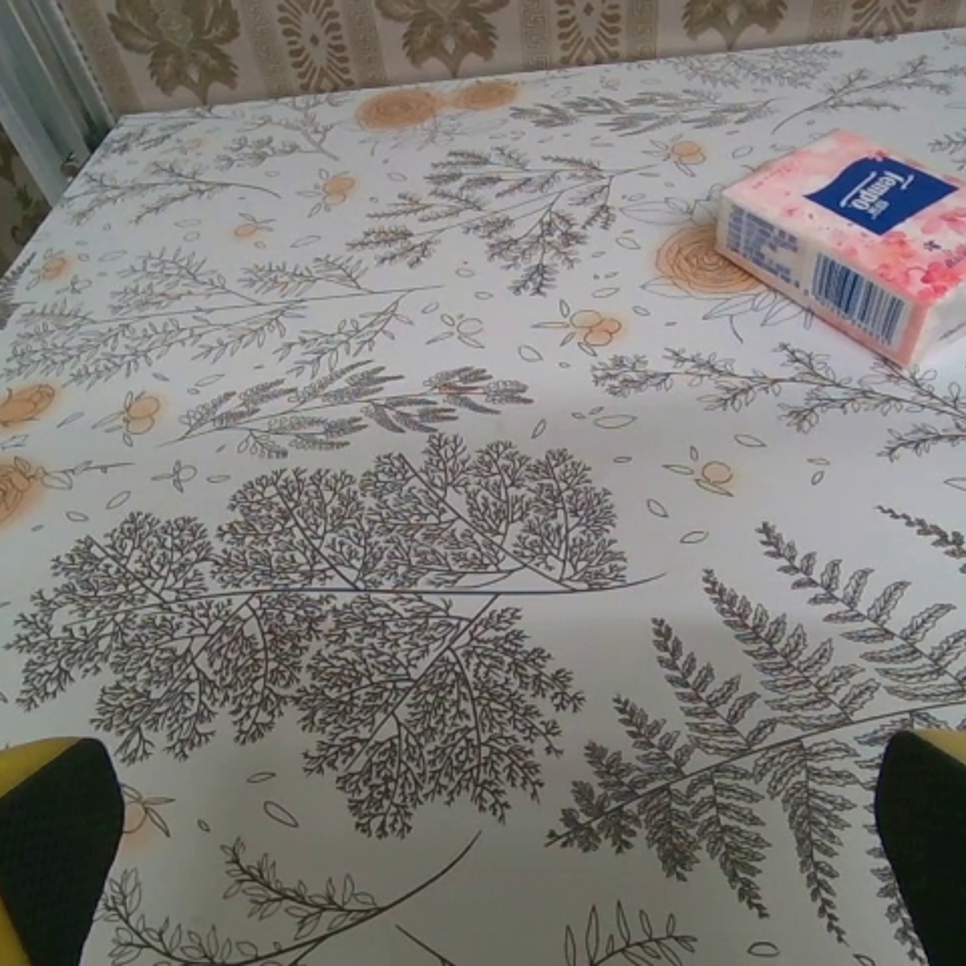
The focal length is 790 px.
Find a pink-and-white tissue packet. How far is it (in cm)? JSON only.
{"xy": [886, 242], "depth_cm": 21.0}
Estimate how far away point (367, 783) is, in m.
0.164
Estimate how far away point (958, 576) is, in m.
0.176
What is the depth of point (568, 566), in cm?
19.2
